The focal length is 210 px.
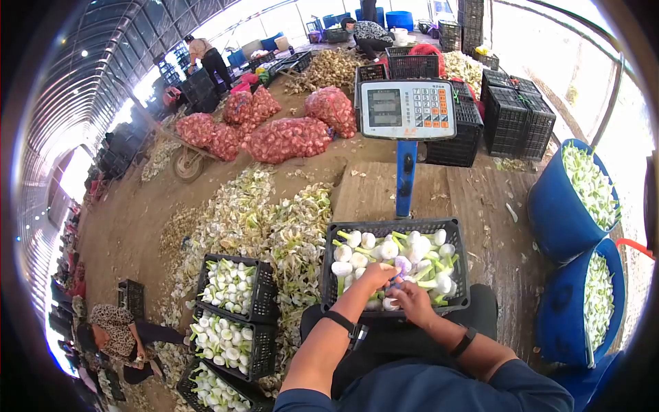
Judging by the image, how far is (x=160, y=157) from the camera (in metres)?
2.378

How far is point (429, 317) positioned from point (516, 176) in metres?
1.262

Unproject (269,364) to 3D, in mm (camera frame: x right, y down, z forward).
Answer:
(-352, 812, 794)

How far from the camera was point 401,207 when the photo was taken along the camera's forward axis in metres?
0.827

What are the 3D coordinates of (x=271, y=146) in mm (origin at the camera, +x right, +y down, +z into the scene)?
(-498, -410, 1452)

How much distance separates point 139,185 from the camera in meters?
2.250

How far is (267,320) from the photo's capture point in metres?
0.884

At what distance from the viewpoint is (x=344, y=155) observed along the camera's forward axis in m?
1.480

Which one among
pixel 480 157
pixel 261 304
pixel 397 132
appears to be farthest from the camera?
pixel 480 157

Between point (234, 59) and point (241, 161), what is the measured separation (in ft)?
13.074

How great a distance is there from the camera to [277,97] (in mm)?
2375

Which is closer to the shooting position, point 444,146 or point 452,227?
point 452,227

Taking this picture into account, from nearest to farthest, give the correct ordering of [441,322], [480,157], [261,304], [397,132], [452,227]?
[441,322]
[397,132]
[452,227]
[261,304]
[480,157]

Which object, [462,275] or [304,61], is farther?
[304,61]

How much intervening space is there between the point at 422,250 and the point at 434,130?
1.206ft

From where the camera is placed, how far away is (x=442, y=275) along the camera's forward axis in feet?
1.818

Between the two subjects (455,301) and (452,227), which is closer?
(455,301)

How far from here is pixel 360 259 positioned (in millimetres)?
650

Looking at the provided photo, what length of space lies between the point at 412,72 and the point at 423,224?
163.6 centimetres

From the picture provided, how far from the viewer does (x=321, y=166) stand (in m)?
1.462

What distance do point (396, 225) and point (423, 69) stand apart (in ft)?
5.604

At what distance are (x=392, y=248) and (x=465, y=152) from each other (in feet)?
2.644

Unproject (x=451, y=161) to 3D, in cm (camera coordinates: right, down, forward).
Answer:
(67.4, -25.0, 113.4)
